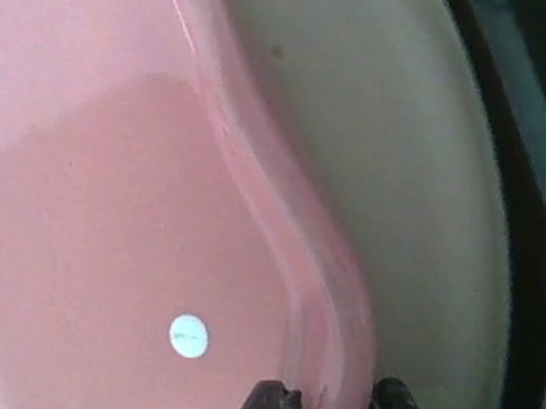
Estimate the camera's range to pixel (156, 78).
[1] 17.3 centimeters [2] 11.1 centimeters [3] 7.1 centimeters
[2]
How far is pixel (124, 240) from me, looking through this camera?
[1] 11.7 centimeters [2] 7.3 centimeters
[1]
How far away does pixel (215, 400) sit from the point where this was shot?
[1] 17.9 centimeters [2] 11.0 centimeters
[2]
